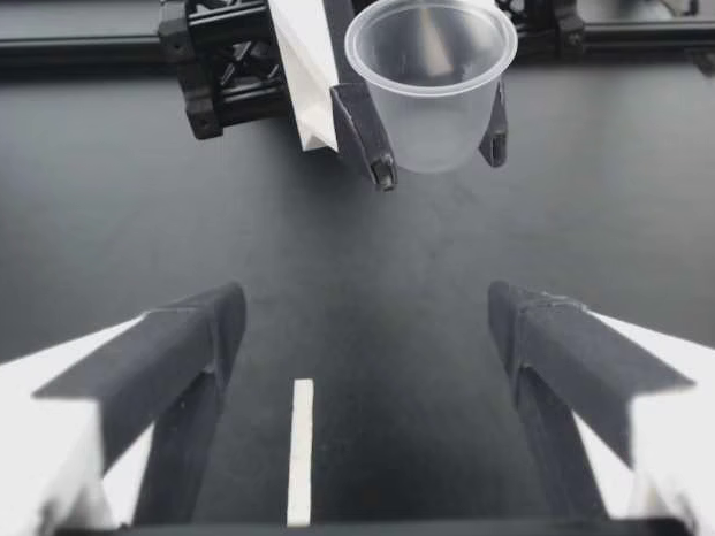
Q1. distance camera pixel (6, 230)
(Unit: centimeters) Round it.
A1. 42 cm

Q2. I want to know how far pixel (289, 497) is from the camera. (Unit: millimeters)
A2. 298 mm

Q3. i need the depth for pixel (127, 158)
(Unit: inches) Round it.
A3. 18 in

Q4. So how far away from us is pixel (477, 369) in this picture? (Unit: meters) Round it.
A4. 0.34 m

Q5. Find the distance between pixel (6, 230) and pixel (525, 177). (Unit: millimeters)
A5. 302 mm

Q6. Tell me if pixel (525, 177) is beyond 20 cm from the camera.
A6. Yes

